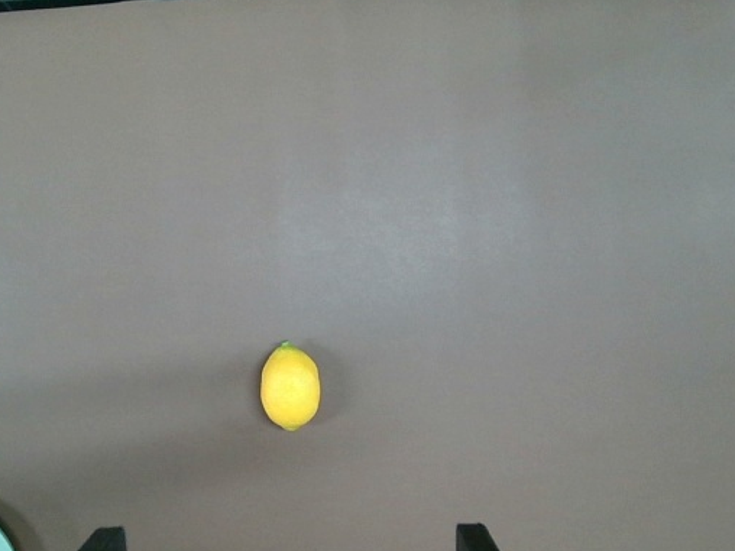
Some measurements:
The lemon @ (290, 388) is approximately 0.059 m in width.
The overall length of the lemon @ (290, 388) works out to 0.090 m.
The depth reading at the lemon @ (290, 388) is 0.565 m.
